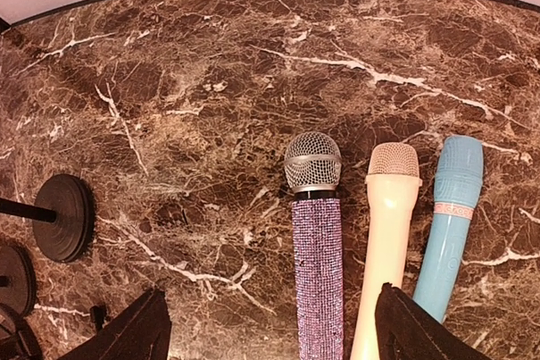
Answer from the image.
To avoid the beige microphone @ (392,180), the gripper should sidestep left.
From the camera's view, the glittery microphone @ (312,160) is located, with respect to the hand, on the right.
